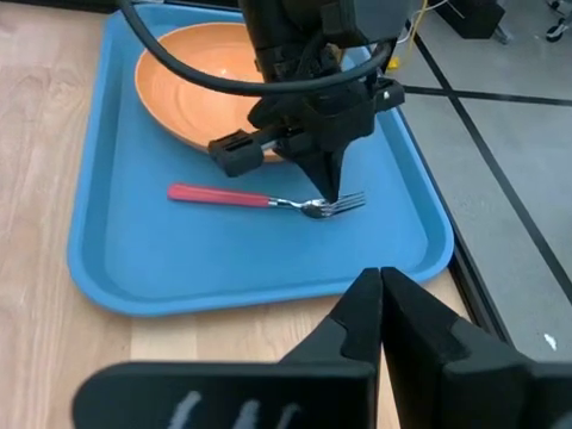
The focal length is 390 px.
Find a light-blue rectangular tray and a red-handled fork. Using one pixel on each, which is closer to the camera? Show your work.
Light-blue rectangular tray: pixel (136, 268), depth ≈ 32.3 cm
Red-handled fork: pixel (260, 199), depth ≈ 38.9 cm
Compare the depths: 32.3 < 38.9
Closer: light-blue rectangular tray
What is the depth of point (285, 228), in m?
0.38
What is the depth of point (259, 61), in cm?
30.9
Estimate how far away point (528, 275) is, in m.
1.56
